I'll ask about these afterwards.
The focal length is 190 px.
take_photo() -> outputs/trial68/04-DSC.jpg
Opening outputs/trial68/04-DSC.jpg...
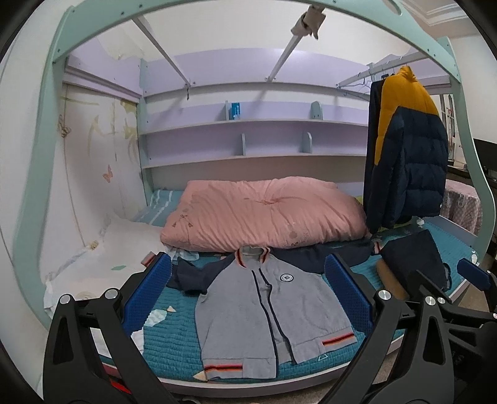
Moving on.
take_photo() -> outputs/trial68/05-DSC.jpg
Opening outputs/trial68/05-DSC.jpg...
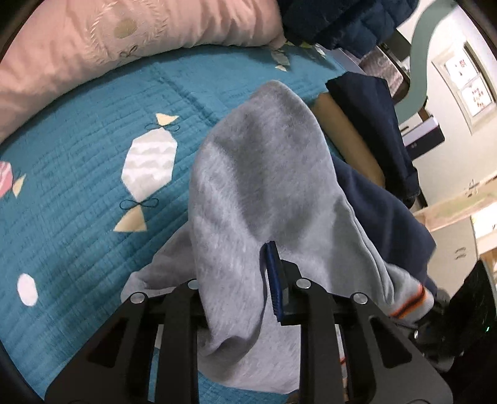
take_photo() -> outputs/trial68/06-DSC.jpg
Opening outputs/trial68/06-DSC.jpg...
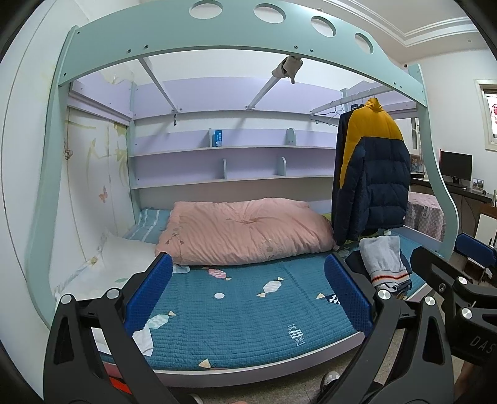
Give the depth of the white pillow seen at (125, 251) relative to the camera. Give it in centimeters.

Estimated at 78.8 centimetres.

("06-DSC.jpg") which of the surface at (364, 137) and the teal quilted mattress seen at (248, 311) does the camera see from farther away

The surface at (364, 137), I'd say.

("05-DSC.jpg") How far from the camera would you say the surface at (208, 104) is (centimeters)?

The camera is 26.4 centimetres from the surface at (208, 104).

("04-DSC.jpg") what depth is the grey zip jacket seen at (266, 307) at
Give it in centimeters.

About 51.4 centimetres from the camera.

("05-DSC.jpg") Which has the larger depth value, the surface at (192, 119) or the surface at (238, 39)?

The farther one is the surface at (238, 39).

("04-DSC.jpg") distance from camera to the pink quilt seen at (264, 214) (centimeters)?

82.1 centimetres or so.

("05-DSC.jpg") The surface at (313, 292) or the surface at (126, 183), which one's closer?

The surface at (313, 292) sits closer.

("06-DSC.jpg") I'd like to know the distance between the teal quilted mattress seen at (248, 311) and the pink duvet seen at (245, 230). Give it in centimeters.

approx 42.8 centimetres

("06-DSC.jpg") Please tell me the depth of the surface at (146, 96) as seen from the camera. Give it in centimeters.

115.7 centimetres or so.

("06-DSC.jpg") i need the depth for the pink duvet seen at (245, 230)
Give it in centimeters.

The depth is 96.9 centimetres.

